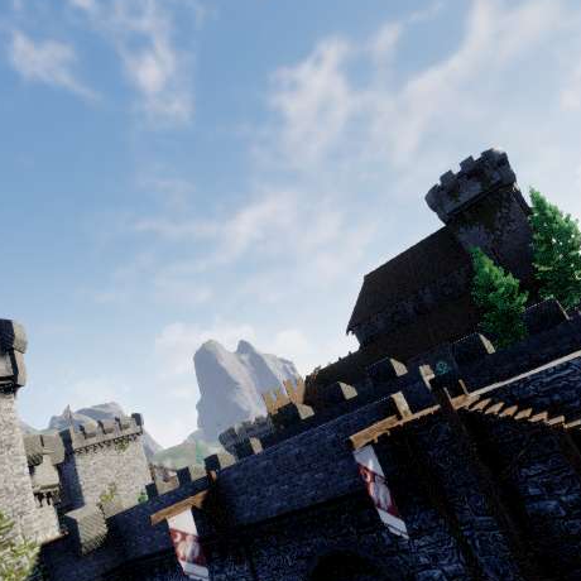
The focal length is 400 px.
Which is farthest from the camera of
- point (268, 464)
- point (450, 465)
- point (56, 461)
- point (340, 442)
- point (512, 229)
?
point (512, 229)

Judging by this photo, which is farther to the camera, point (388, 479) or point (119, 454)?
point (119, 454)

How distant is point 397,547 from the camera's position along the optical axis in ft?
44.3

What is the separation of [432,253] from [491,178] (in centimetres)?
910

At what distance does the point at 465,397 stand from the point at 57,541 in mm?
22369

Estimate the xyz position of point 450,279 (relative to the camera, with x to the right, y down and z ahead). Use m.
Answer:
(16.28, -1.03, 39.72)

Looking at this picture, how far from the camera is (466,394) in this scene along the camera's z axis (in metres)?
12.3

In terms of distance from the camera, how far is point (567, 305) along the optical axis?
29.7 m

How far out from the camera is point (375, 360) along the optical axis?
135ft

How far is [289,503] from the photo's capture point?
1583cm

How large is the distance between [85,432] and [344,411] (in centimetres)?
5004

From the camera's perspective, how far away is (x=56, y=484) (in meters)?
28.6

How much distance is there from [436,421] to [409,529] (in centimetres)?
401

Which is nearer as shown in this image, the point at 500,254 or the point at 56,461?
the point at 56,461

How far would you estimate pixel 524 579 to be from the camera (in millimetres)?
9540

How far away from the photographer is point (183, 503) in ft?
55.2

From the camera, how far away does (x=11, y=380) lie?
953 inches

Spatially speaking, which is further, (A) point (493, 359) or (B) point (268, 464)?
(B) point (268, 464)

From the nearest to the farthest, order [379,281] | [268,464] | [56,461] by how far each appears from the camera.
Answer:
[268,464]
[56,461]
[379,281]

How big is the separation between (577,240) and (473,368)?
20354 millimetres

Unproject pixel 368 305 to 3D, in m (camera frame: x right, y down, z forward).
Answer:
(9.13, 1.73, 45.63)

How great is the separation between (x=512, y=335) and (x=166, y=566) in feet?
89.1

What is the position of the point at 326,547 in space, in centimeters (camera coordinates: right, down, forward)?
(147, 1003, 1513)
